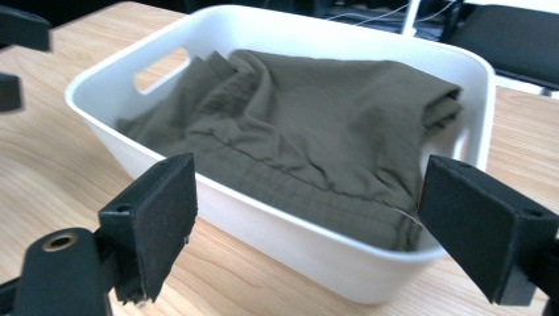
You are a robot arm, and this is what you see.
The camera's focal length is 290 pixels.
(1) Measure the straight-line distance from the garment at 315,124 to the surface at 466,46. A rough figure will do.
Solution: Around 0.72 m.
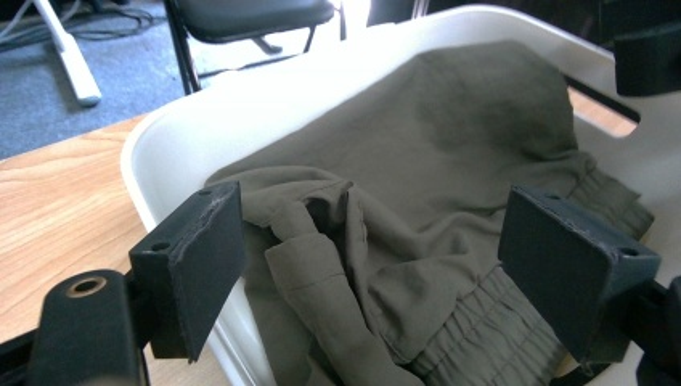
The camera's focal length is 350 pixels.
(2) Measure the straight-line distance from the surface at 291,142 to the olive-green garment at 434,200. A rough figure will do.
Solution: Around 0.10 m.
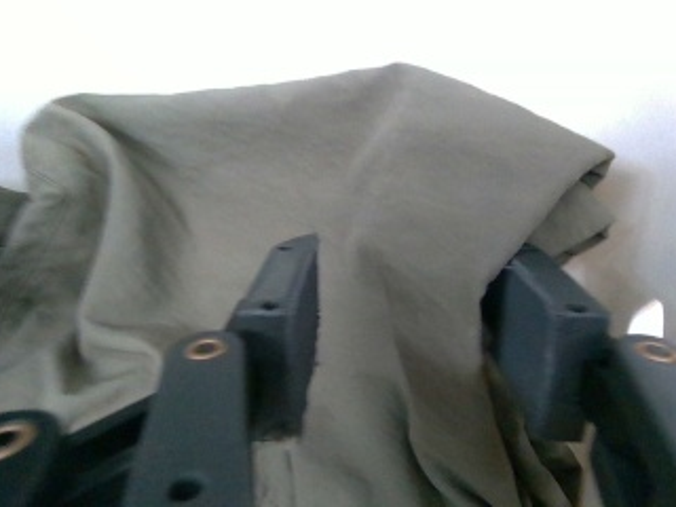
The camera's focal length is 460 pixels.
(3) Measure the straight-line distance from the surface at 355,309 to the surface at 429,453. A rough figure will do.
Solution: Around 0.07 m.
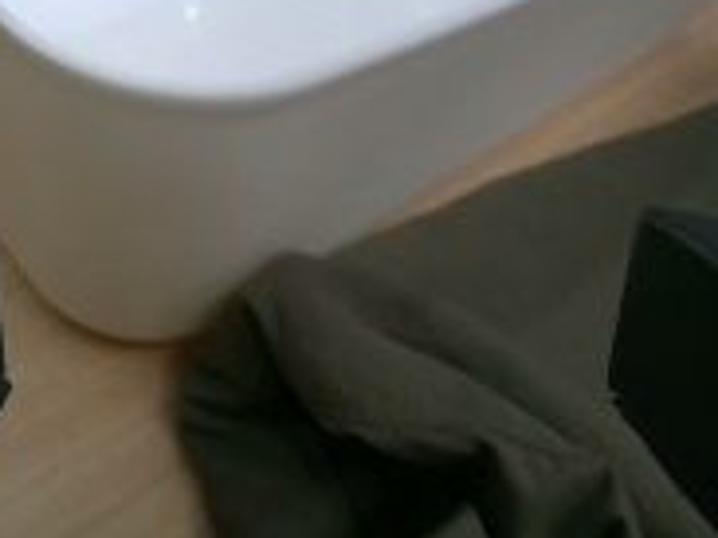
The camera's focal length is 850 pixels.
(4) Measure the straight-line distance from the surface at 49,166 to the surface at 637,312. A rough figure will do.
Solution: Around 0.10 m.
